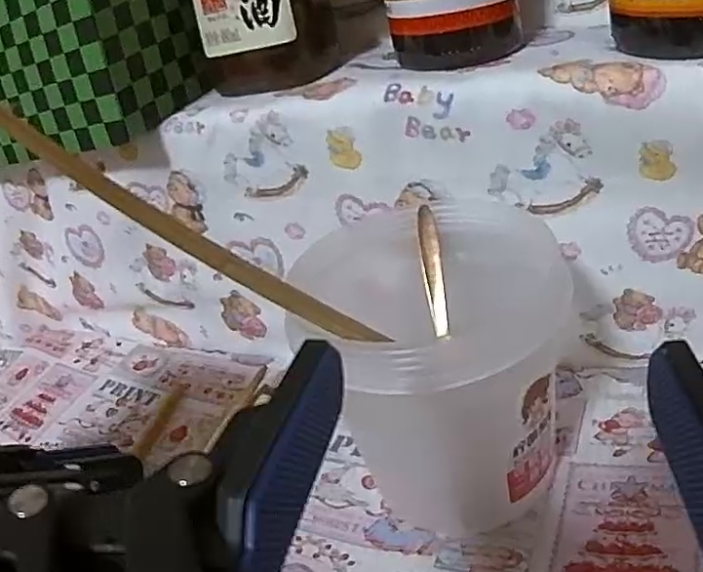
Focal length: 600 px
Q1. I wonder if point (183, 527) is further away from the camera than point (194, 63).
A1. no

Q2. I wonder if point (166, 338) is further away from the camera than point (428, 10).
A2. yes

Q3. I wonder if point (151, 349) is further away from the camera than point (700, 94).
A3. yes

